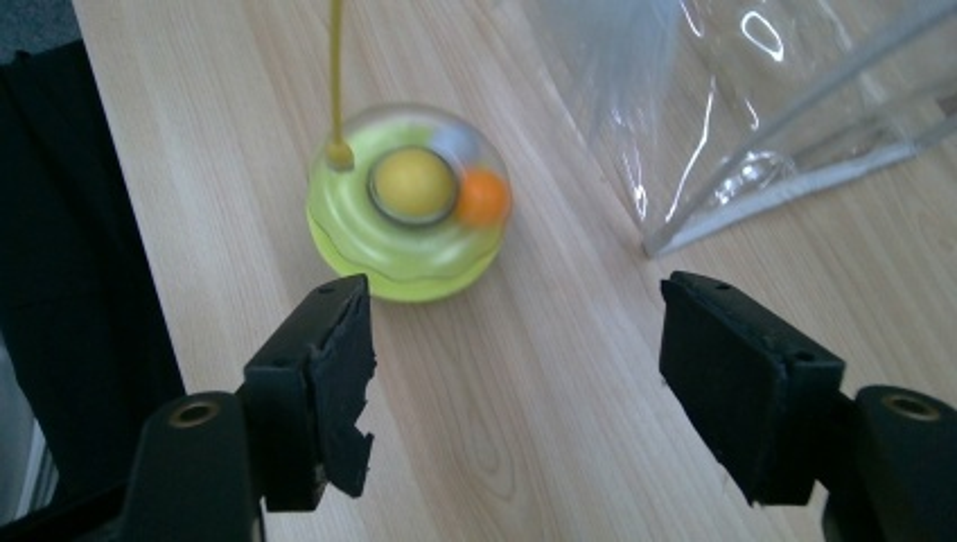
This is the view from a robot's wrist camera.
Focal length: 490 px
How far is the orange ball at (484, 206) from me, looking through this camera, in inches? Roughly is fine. 8 in
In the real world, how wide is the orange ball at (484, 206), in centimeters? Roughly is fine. 2 cm
